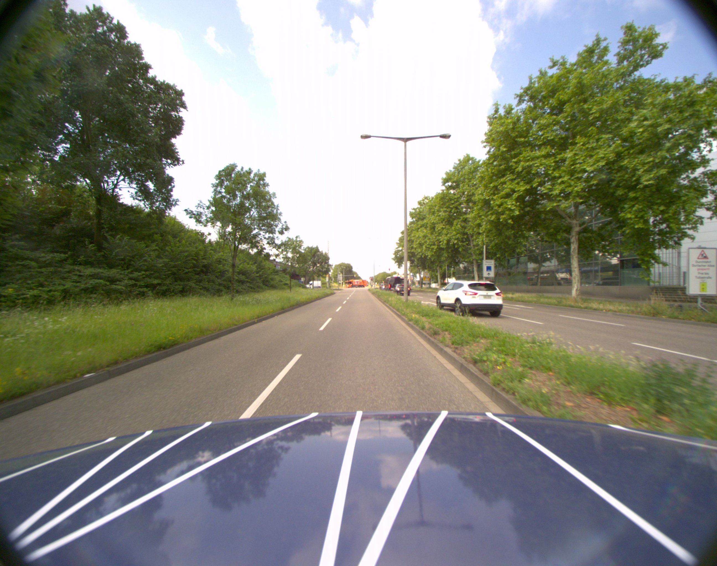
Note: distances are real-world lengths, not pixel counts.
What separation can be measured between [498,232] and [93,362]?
21.8 metres

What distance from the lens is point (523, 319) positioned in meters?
7.85

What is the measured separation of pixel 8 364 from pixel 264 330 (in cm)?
576

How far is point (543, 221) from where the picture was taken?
18155mm

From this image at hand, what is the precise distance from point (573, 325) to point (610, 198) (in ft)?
42.7

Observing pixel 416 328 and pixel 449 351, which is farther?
pixel 416 328

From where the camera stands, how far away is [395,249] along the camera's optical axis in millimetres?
61532

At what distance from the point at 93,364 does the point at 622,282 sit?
3388 centimetres

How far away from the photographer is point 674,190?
11.1m

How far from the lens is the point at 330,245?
66864 millimetres

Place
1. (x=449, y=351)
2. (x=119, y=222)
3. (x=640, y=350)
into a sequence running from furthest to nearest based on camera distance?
(x=119, y=222), (x=640, y=350), (x=449, y=351)

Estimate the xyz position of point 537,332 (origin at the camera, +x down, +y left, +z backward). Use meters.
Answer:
(1.56, -5.92, -8.40)

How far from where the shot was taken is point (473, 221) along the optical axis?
105 feet

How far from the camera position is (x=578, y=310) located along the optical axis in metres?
14.8

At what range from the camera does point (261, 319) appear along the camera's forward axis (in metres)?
11.6

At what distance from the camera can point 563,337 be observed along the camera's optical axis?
25.3 ft

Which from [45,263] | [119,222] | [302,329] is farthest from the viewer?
[119,222]

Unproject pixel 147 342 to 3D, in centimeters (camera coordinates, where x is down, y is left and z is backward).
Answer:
(137, 516, -611)

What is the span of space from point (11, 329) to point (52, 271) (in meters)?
7.21

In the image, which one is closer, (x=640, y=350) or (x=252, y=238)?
(x=640, y=350)

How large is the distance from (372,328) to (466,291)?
168 inches

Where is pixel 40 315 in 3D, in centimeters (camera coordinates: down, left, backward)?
(102, 1100, -867)

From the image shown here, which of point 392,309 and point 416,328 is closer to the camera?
point 416,328
